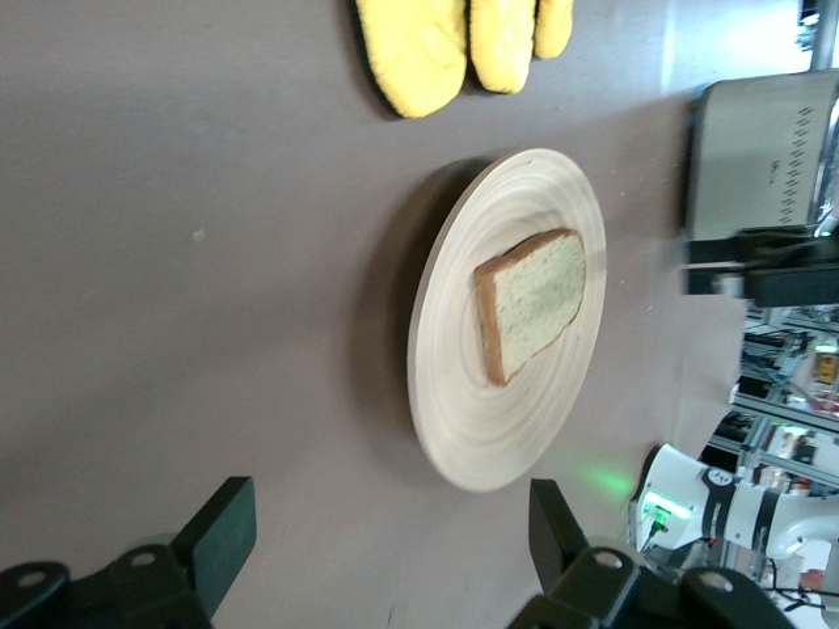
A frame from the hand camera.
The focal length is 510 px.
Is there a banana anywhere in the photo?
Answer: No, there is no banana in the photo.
How distant is the plate near column 480, row 439 from the gripper fingertips? (in inches)
Answer: 11.8 inches.
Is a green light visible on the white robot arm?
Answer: Yes, a green light is glowing on the white robot arm.
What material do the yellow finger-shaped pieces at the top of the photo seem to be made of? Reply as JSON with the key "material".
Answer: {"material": "fabric"}
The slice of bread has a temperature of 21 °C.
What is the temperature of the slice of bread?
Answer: 21 °C
